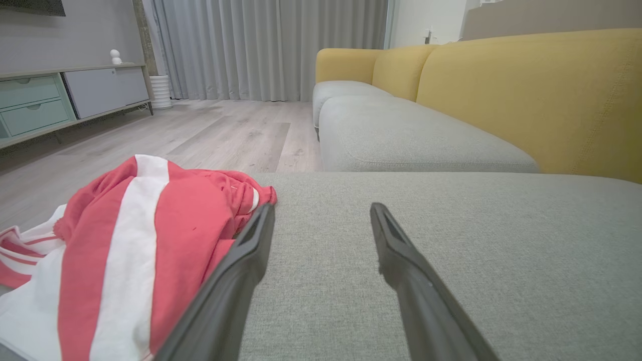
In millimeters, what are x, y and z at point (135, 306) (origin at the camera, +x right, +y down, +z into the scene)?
(-125, 78, 161)

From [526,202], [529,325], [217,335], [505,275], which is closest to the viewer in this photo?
[217,335]

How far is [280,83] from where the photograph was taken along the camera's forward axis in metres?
3.45

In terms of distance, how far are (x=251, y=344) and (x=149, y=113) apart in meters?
3.21

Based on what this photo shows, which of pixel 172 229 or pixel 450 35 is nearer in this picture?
pixel 172 229

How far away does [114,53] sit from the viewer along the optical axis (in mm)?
2223

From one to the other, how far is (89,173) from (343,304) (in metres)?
1.67

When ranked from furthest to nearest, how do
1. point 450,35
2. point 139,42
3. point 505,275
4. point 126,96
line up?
point 139,42, point 126,96, point 450,35, point 505,275

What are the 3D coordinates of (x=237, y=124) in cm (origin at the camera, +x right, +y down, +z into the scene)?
(-76.7, -61.8, 226.1)

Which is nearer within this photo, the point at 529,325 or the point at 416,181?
the point at 529,325

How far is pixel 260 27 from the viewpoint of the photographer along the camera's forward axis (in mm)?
3127

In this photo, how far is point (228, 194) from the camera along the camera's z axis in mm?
263

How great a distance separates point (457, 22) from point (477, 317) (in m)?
2.09

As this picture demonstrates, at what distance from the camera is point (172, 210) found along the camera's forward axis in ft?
0.71

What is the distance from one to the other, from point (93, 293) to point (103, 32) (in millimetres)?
3276

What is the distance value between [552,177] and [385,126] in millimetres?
449

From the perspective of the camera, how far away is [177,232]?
19.6 centimetres

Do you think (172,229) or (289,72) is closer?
(172,229)

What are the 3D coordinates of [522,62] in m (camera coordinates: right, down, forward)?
(0.658, -0.422, 0.770)

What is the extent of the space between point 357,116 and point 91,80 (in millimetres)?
2097

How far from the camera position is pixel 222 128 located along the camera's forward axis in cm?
211.8

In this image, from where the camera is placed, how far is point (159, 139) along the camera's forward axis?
1.81 m

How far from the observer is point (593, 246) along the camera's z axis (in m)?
0.26
